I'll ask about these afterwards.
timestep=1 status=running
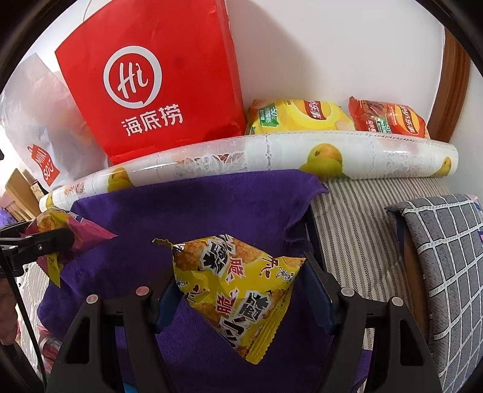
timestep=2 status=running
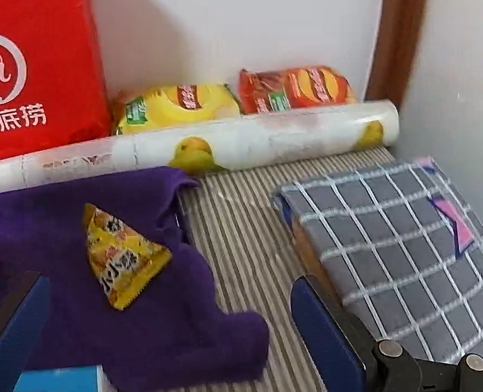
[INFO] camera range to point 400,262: 28.7 centimetres
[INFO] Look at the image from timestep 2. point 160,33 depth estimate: 41.3 centimetres
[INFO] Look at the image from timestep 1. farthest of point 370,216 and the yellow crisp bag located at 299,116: the yellow crisp bag located at 299,116
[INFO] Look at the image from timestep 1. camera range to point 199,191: 19.6 centimetres
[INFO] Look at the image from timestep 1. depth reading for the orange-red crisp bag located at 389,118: 22.0 centimetres
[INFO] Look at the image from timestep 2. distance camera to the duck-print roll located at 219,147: 36.0 centimetres
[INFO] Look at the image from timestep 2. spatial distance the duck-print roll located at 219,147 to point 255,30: 21.6 centimetres
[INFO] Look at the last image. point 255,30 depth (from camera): 45.4 centimetres
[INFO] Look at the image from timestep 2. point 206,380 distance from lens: 21.9 centimetres
